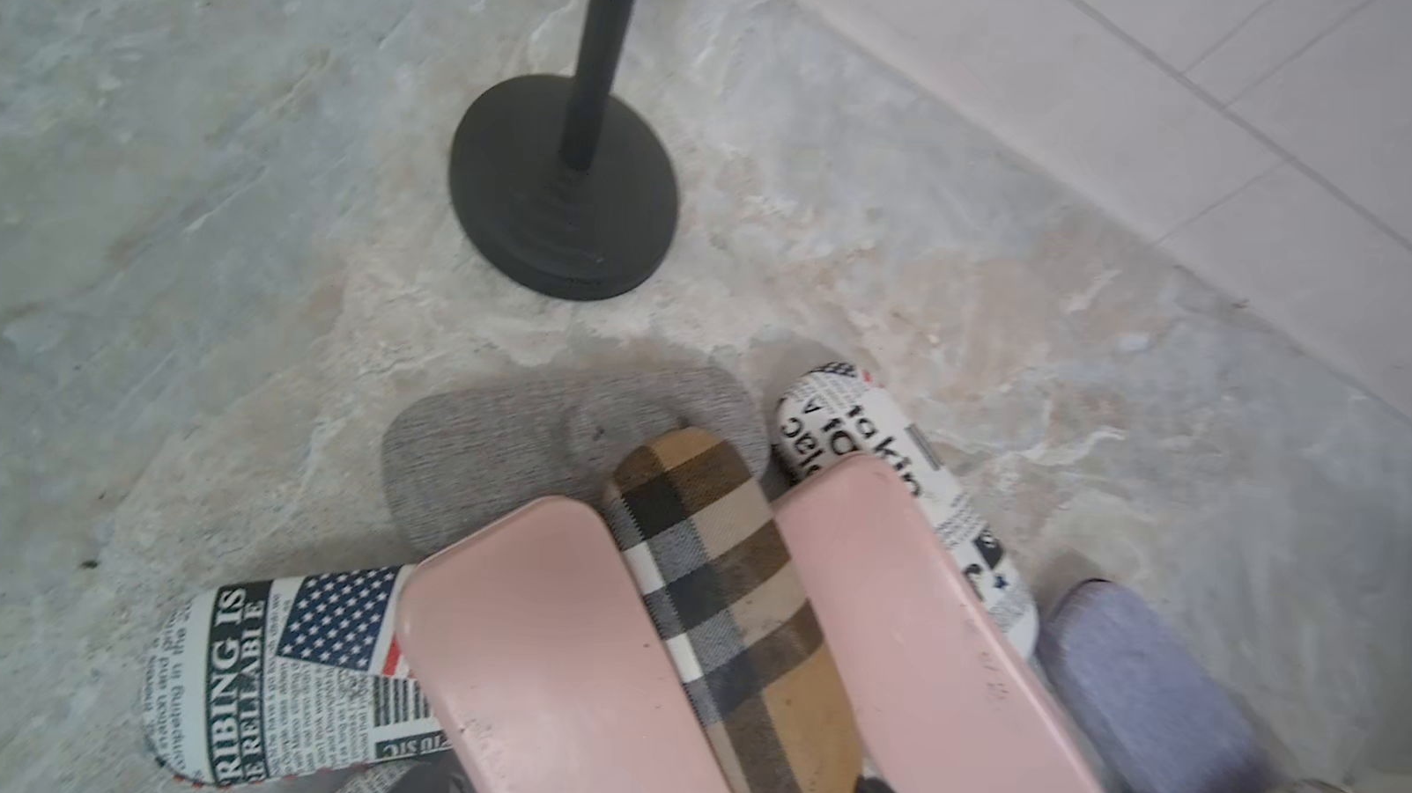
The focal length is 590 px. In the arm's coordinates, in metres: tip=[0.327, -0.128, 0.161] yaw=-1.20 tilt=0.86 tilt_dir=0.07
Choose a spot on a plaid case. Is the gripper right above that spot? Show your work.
Plaid case: pixel (730, 605)
Going straight down, the gripper lands at: (555, 729)
Gap right in the image ≈ 0.060 m
Gap up in the image ≈ 0.035 m
Image right, in the arm's axes = (cos(yaw), sin(yaw)) = (cos(-1.20), sin(-1.20)) = (0.362, -0.932)
Image up, in the arm's axes = (-sin(yaw), cos(yaw)) = (0.932, 0.362)
Move = gap right × image right + gap up × image up = 0.060 × (0.362, -0.932) + 0.035 × (0.932, 0.362) = (0.054, -0.043) m
New position = tip + move = (0.327, -0.128) + (0.054, -0.043) = (0.381, -0.171) m
Length of the move = √(0.054² + (-0.043)²) = 0.069 m
Lined up (within 0.02 m)? 0.069 ≥ 0.02, so no
